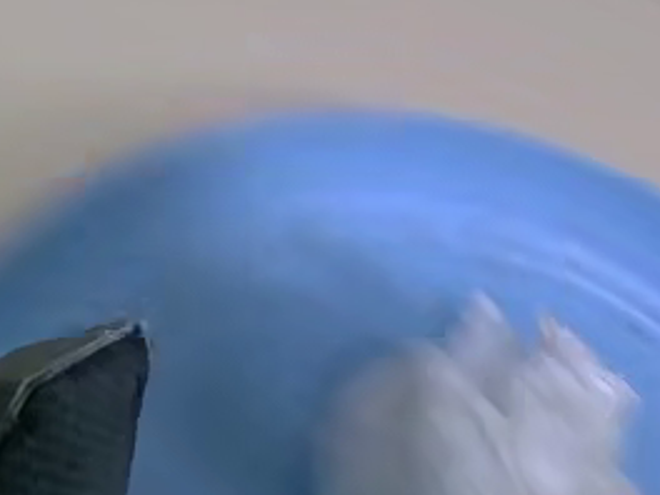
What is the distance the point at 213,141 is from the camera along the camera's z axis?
0.570 feet

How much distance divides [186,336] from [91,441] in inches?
3.17

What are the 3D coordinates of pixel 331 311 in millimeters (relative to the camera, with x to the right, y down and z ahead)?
(1, 12, 185)

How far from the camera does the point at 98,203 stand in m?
0.159

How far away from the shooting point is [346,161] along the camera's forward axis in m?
0.192

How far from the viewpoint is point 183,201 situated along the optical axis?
6.70 inches

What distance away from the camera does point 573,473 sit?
150mm

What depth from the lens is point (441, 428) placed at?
5.76 inches

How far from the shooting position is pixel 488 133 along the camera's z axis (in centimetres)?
20.6

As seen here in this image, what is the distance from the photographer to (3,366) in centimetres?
8.2

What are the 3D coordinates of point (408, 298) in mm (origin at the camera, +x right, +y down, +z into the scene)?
(16, 10, 195)

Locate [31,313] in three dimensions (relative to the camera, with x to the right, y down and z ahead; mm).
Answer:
(-44, 10, 149)

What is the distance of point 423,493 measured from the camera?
0.144 m
